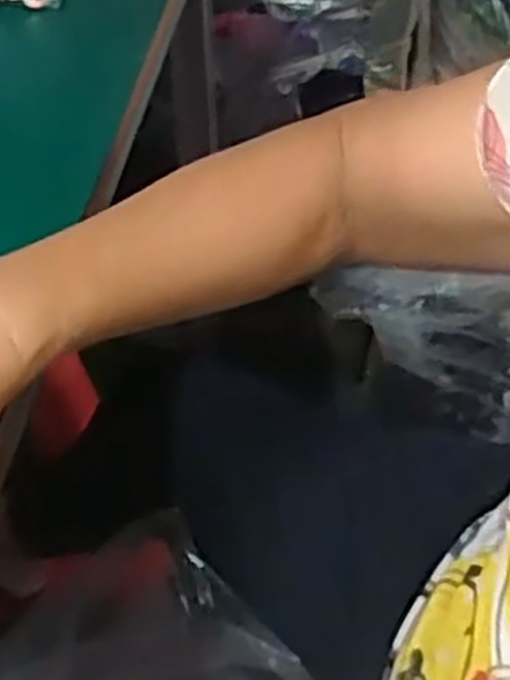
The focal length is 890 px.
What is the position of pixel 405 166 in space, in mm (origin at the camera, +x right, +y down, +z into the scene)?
(61, -72, 366)

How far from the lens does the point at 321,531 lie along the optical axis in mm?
598

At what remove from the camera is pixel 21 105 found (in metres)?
0.585

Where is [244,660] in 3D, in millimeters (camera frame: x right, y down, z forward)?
(-13, 279, 823)

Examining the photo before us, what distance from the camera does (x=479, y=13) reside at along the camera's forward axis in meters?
0.920

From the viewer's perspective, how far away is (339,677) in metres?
0.554

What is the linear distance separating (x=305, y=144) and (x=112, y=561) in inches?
24.47

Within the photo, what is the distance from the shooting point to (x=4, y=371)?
32.7 cm

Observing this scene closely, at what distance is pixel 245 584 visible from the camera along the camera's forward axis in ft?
1.937

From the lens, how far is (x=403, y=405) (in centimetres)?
100.6

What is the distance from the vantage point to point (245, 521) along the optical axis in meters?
0.612

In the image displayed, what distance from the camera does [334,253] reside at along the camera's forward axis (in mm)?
416

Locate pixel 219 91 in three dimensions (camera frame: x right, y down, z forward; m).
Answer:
(-0.038, -0.270, 0.941)

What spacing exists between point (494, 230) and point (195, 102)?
2.084 feet
